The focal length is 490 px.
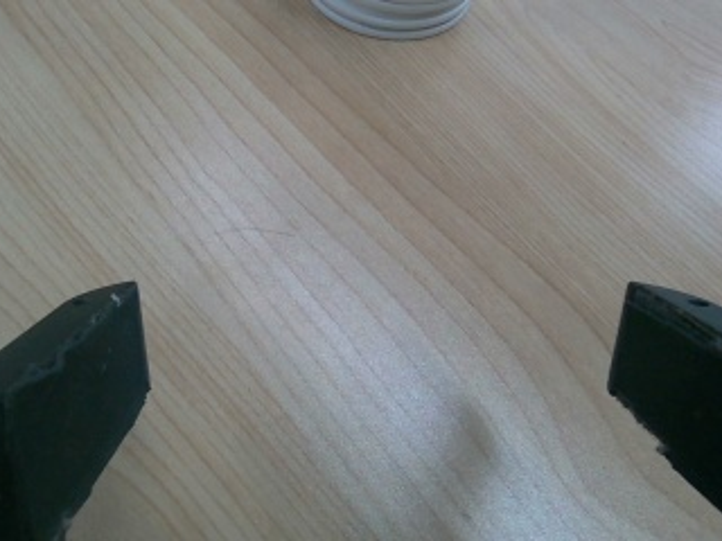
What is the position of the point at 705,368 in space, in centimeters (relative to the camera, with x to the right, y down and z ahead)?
(5.1, 1.5, 7.5)

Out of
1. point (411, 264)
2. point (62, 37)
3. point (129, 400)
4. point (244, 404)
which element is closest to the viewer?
point (129, 400)

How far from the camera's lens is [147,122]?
0.519 ft

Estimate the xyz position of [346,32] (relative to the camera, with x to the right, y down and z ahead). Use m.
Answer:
(-0.006, -0.093, 0.191)

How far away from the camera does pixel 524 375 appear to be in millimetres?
138

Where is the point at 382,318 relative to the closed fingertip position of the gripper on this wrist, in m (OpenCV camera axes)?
(0.004, 0.007, 0.027)

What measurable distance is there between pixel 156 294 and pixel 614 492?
0.131m

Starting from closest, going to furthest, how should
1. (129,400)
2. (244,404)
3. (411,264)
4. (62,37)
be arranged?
(129,400)
(244,404)
(411,264)
(62,37)

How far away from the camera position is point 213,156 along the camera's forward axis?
0.512 feet

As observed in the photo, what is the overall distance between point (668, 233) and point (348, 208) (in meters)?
0.108

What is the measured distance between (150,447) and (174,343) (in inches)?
1.03

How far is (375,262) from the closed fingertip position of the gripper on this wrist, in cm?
3.6

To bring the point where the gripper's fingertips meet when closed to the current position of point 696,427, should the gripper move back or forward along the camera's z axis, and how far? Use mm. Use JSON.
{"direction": "back", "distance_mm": 35}

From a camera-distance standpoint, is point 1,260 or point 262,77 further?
point 262,77

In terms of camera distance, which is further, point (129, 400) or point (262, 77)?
point (262, 77)

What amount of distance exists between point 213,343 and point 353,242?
51 millimetres

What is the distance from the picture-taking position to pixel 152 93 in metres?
0.164

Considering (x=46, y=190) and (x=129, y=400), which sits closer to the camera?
(x=129, y=400)

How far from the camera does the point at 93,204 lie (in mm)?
142

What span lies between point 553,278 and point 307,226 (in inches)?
3.04

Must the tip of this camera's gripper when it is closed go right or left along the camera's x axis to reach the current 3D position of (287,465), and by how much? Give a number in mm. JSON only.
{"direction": "left", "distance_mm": 20}

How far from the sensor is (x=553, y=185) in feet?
0.560

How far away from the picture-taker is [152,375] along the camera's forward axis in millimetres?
123

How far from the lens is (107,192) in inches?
5.68

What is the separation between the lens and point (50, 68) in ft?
0.534

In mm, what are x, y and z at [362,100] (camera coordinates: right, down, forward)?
(0, -61, 176)
